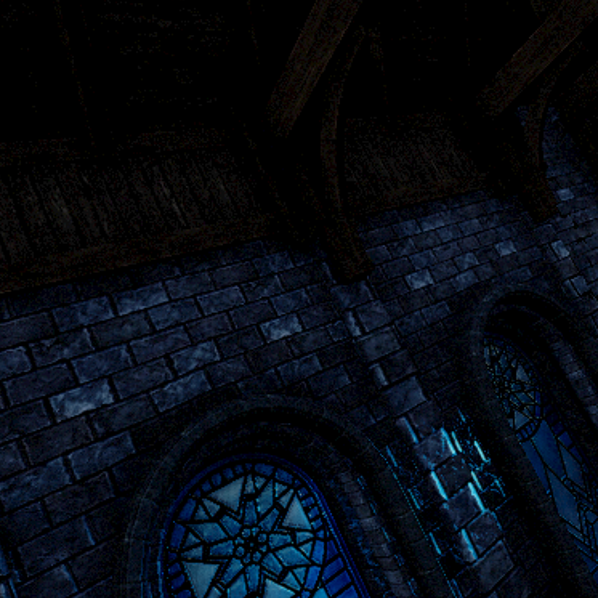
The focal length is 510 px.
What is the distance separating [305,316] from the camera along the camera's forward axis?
4216 millimetres

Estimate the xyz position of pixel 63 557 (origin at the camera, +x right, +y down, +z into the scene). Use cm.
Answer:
(-125, 140, 303)

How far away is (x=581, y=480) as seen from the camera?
16.8 ft

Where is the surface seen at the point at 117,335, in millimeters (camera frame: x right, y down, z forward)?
(-1166, 240, 3621)

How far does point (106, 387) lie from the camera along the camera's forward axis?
3463mm

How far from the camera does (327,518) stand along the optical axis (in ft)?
13.2

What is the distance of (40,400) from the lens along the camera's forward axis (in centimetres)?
331

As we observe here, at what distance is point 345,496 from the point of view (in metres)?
4.02

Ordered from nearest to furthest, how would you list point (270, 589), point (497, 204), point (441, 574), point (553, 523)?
point (441, 574)
point (270, 589)
point (553, 523)
point (497, 204)

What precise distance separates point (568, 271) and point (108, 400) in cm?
507

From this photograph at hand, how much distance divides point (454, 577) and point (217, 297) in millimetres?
2771

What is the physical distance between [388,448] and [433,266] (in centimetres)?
192

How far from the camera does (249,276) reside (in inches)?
164

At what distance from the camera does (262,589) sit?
3.66 m

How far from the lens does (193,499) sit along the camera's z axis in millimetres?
3744

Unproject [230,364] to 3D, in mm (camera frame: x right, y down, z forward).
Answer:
(-466, 469, 3818)

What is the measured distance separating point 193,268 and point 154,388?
37.6 inches

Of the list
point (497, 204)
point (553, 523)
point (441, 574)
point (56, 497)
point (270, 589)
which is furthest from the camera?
point (497, 204)

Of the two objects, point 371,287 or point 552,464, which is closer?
point 371,287

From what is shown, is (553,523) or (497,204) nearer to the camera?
(553,523)

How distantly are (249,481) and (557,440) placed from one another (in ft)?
11.2

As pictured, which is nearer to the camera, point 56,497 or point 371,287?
point 56,497

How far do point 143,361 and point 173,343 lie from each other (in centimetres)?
23
